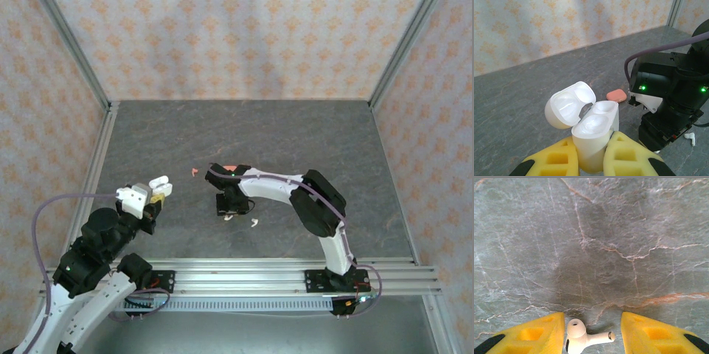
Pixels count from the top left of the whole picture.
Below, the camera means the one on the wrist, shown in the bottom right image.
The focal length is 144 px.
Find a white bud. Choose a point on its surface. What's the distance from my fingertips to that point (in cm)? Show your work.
Where the fingertips would meet: pixel (593, 318), depth ≈ 9.3 cm
White bud: pixel (584, 337), depth ≈ 9.5 cm
Forward = object depth - fingertip depth = 9.5 - 9.3 = 0.2 cm
Right of the fingertips ≈ -0.6 cm
Down from the fingertips ≈ 1.3 cm
Straight-line distance = √(forward² + right² + down²) = √(0.2² + (-0.6)² + 1.3²) = 1.4 cm
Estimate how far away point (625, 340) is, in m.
0.084
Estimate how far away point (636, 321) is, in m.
0.075
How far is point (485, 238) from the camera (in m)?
0.085
